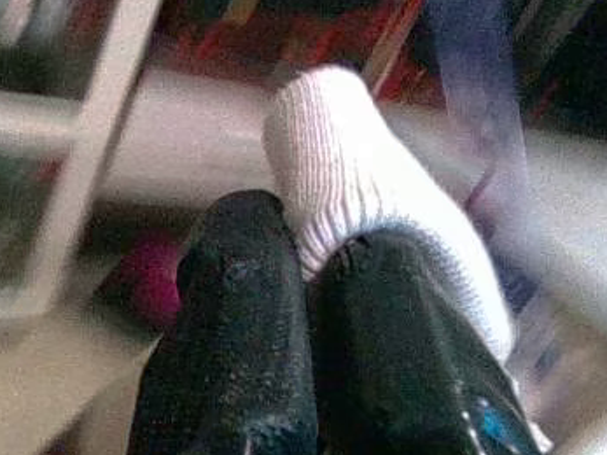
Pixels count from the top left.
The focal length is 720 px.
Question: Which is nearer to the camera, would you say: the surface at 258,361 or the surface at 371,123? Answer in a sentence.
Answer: Of the two, the surface at 258,361 and the surface at 371,123, the one nearest the camera is the surface at 258,361.

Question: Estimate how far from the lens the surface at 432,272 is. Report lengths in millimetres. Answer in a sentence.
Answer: In this image, the depth of the surface at 432,272 is roughly 86 mm.

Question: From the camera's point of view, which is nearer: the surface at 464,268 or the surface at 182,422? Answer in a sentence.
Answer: Of the surface at 464,268 and the surface at 182,422, the one in front from the camera's view is the surface at 182,422.

